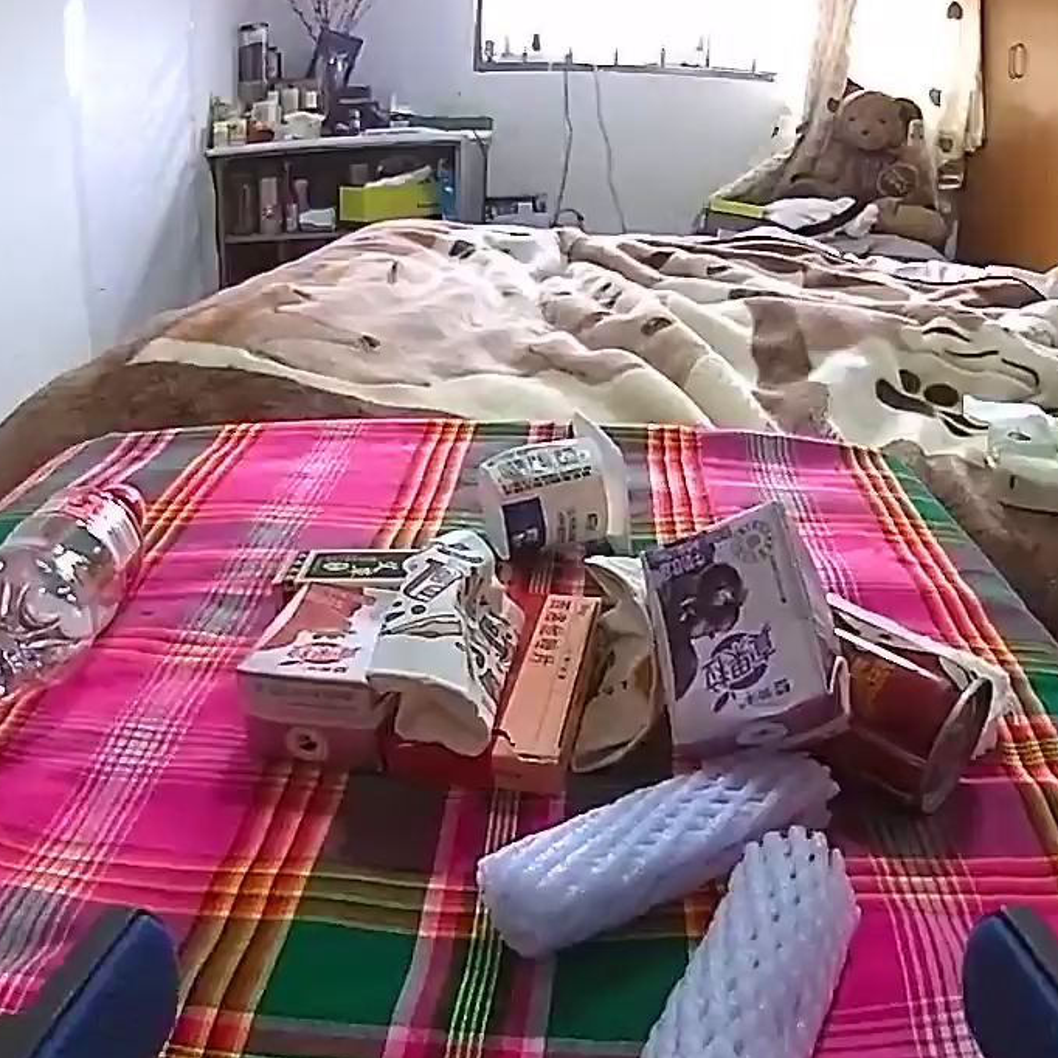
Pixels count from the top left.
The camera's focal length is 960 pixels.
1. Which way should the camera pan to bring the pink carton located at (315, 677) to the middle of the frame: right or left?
left
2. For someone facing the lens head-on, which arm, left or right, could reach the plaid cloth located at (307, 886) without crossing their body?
right
